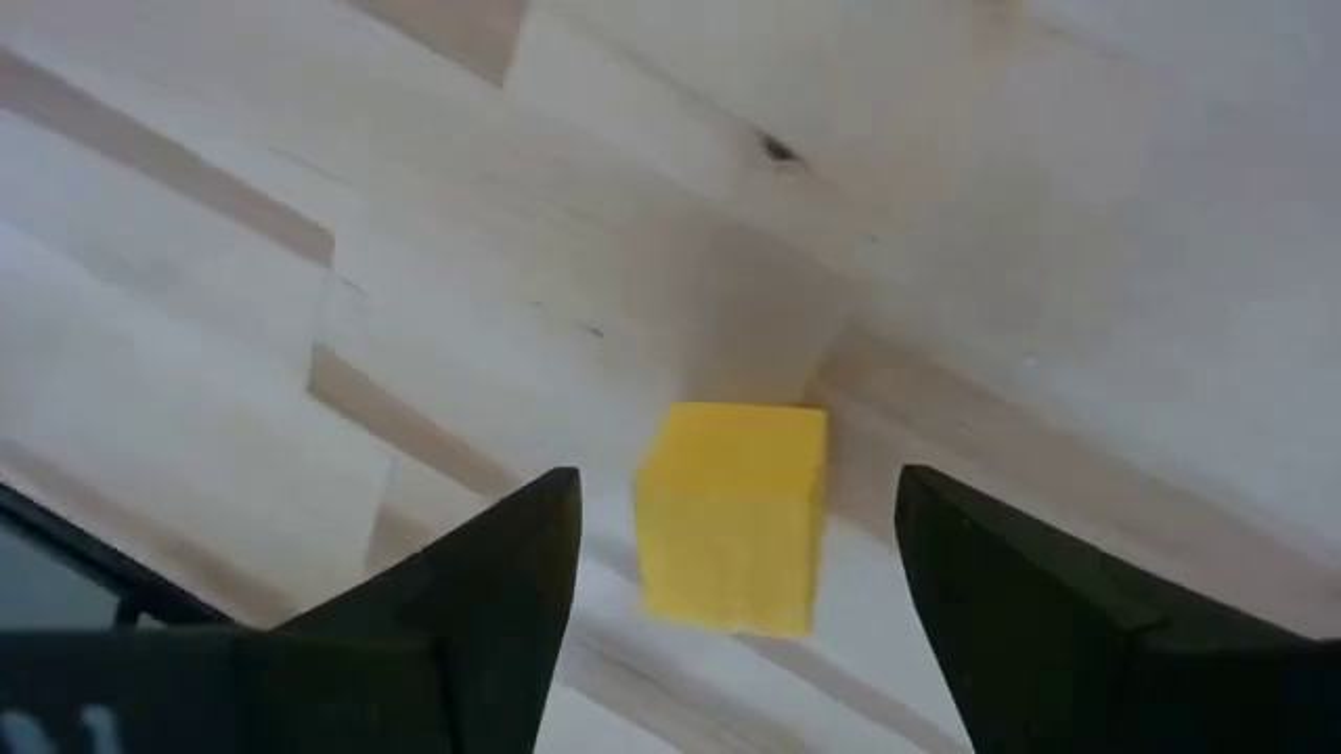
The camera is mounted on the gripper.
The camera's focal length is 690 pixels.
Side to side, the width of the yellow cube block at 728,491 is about 1.1 in.
